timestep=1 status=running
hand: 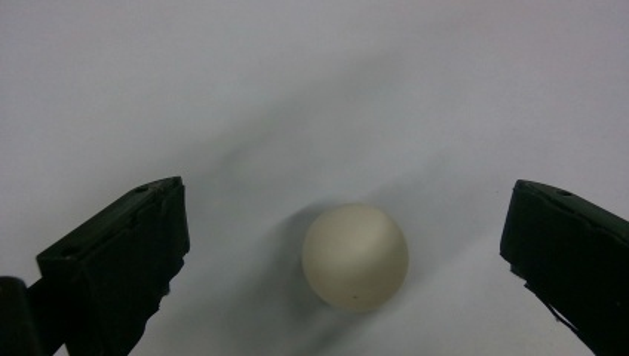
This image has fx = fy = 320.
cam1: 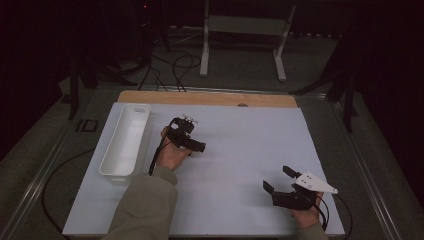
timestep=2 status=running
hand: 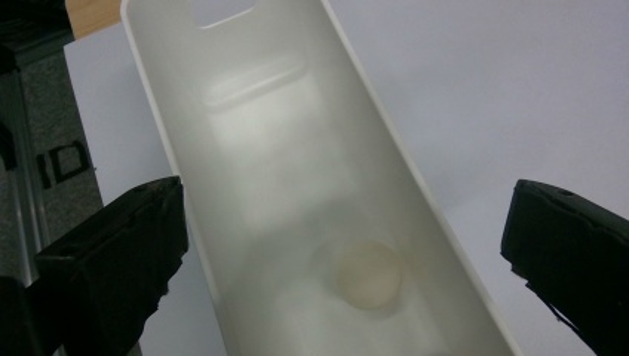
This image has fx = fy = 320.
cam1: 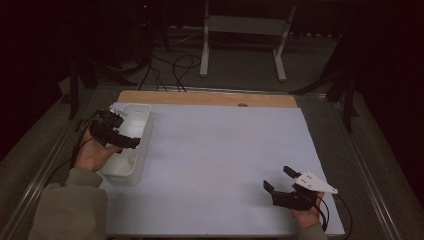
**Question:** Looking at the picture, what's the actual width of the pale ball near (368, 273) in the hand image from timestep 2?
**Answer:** It's about 4.5 cm across.

